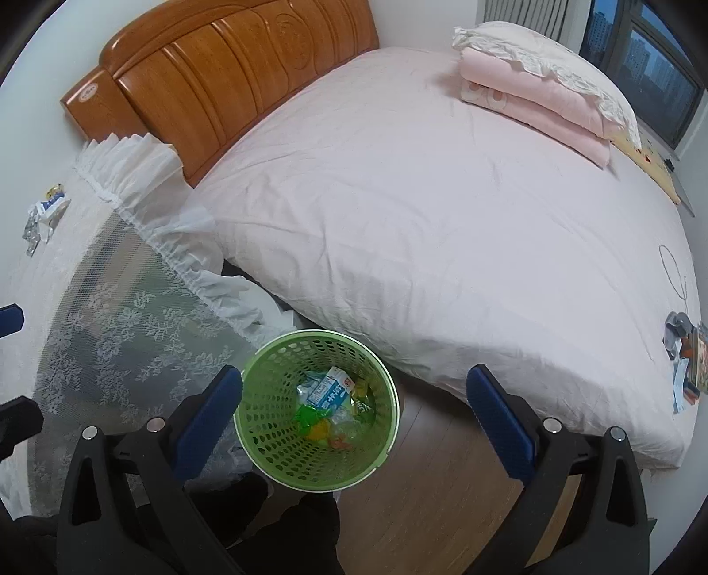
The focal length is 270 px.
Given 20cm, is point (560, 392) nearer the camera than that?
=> no
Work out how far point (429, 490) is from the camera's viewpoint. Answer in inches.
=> 29.3
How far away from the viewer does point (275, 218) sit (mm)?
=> 570
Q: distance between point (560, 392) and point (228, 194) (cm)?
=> 88.6
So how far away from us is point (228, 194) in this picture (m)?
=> 0.619
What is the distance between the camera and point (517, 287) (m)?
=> 0.463
